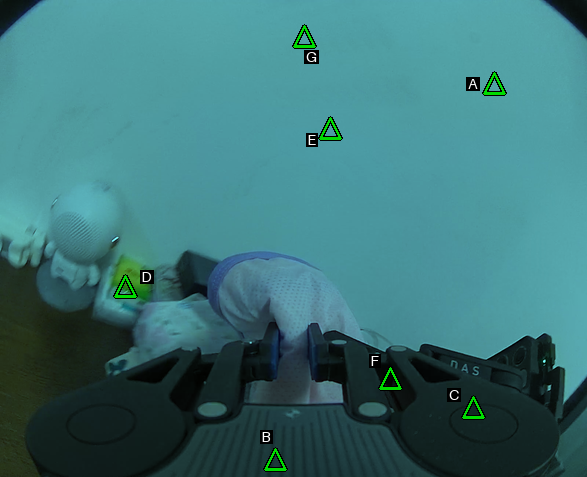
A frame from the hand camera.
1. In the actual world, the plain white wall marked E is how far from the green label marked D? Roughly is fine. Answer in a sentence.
A straight line from the plain white wall marked E to the green label marked D would be 12 inches long.
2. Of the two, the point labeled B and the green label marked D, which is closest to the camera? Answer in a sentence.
Between the point labeled B and the green label marked D, the one that comes first in depth is the point labeled B.
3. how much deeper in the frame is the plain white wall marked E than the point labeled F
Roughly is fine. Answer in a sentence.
Behind the point labeled F, at a greater camera distance, sits the plain white wall marked E, by 8 inches.
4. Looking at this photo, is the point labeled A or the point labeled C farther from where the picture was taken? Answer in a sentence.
Given the point labeled A and the point labeled C, the farther one from the lens is the point labeled A.
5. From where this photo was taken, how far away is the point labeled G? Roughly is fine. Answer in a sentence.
From the viewpoint of this photo, the point labeled G is 8 inches away.
